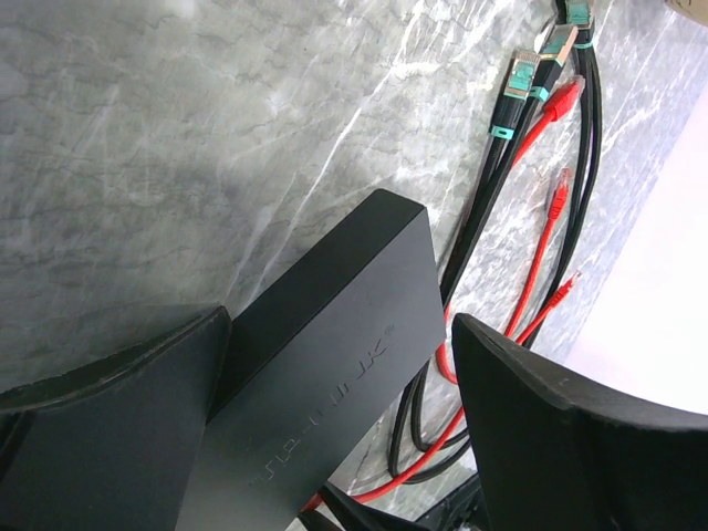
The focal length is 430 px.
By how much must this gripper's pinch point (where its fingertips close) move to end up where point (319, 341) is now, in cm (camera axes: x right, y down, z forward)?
(-0.6, 0.9, 0.8)

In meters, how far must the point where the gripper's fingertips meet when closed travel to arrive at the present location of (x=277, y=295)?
0.026

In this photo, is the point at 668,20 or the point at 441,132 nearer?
the point at 441,132

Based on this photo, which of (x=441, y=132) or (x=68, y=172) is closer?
(x=68, y=172)

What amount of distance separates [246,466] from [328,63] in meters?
0.143

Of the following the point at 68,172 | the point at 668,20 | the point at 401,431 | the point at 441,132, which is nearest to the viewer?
the point at 68,172

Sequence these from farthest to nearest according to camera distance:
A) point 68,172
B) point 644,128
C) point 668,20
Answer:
1. point 644,128
2. point 668,20
3. point 68,172

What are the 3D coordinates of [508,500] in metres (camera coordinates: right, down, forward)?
(0.034, 0.051, 0.094)

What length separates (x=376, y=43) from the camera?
0.152 metres

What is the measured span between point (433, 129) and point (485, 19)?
54 mm

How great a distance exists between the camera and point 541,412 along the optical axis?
77mm

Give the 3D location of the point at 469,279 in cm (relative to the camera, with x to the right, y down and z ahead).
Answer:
(8.1, 0.8, 29.8)

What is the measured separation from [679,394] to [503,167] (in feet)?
2.263

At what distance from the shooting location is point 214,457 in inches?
5.57

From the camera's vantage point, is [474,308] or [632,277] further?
[632,277]

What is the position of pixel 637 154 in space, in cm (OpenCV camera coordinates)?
(34.5, -13.8, 51.7)

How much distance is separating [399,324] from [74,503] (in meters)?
0.140

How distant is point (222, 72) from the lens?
118 millimetres

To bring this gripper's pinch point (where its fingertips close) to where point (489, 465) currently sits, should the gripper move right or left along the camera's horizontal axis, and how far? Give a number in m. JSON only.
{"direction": "right", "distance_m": 0.040}

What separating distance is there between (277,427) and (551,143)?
268mm

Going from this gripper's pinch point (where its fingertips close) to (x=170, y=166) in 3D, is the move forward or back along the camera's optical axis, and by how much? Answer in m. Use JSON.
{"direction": "back", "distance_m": 0.031}

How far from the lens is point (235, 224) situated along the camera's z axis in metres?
0.141

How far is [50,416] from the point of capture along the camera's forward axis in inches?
2.58

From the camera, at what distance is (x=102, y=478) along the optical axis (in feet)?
0.260

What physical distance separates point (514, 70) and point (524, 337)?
281mm

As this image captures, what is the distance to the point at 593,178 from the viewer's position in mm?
378

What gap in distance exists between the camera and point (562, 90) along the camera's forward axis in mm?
273
